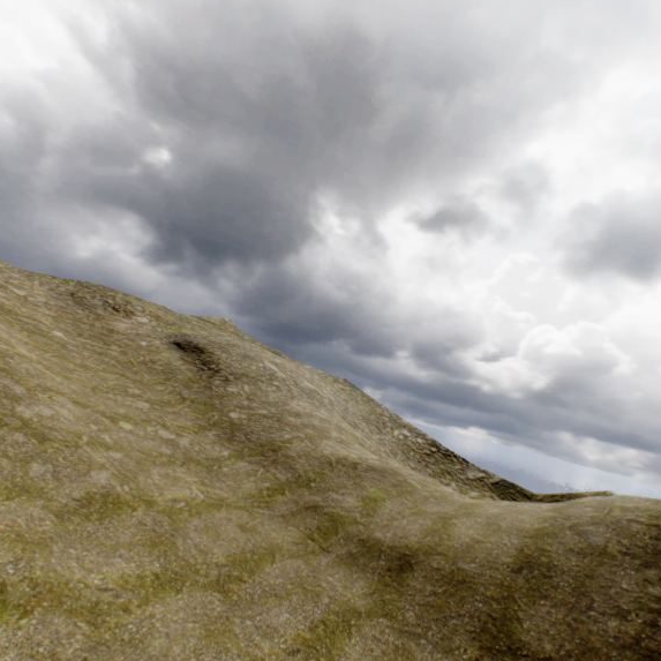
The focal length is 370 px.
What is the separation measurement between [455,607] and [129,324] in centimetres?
3251

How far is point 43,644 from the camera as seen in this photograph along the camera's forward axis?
6.05 metres

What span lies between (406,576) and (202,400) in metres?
15.3

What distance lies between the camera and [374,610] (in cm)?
944

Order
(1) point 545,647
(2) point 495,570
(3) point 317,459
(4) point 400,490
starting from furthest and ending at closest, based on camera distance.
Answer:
1. (3) point 317,459
2. (4) point 400,490
3. (2) point 495,570
4. (1) point 545,647

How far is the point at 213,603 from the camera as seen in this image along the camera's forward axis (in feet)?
28.2

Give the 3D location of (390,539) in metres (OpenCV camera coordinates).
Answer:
(2.11, 7.39, 12.65)

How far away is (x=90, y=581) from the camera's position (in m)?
7.74

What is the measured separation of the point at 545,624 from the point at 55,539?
1195cm

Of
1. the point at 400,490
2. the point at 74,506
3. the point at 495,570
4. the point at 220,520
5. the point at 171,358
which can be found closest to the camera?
the point at 74,506

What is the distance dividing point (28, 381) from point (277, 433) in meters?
11.2

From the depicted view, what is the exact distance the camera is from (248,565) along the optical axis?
1028 centimetres

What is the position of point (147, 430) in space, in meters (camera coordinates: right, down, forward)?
(-8.00, 4.48, 16.05)

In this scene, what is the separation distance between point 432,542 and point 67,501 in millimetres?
11016

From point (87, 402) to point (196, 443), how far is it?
4.87m

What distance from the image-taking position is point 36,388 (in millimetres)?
13585

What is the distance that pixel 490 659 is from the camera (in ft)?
27.1

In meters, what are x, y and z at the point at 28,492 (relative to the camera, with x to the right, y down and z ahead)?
(-7.44, 4.03, 9.04)

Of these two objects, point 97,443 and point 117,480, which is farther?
point 97,443

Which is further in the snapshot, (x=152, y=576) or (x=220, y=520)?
(x=220, y=520)

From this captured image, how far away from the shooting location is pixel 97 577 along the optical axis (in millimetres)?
7939

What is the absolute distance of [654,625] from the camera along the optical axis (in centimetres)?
863

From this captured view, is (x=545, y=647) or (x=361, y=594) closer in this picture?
(x=545, y=647)
